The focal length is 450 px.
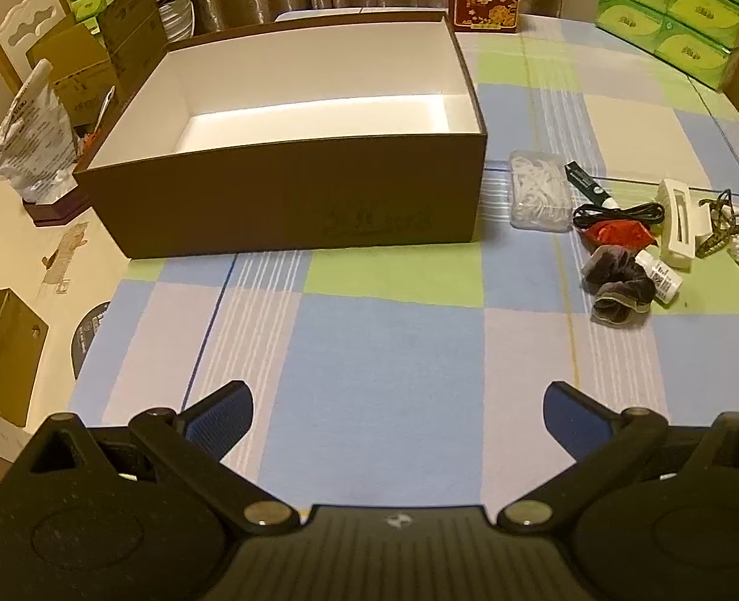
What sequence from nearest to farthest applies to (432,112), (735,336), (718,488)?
(718,488) → (735,336) → (432,112)

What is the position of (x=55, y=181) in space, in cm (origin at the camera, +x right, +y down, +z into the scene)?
(-77.0, -27.3, 85.7)

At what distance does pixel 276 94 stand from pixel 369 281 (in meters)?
0.306

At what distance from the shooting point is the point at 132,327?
358 mm

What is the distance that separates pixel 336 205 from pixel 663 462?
0.995 ft

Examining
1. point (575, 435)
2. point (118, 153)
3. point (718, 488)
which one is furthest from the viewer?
point (118, 153)

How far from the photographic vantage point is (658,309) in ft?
1.057

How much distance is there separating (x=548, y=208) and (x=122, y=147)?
41.7 centimetres

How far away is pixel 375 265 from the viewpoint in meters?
0.375

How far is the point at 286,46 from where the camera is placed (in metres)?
0.452

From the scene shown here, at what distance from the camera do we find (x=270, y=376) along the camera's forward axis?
32.4cm

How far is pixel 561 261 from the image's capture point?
1.183 feet

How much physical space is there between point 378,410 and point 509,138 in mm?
336

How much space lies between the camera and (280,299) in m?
0.364

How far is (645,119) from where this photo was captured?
18.47 inches

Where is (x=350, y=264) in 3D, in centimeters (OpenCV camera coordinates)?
(-1.6, -3.1, 37.8)

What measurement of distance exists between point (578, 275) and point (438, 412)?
0.567ft

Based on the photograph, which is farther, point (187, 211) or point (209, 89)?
point (209, 89)

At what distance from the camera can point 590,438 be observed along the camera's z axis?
0.098 meters

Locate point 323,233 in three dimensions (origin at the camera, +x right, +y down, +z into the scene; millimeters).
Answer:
(-40, -57, 374)

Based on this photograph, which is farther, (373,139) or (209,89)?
(209,89)

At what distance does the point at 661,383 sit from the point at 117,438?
0.347 metres

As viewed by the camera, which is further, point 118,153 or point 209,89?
point 209,89
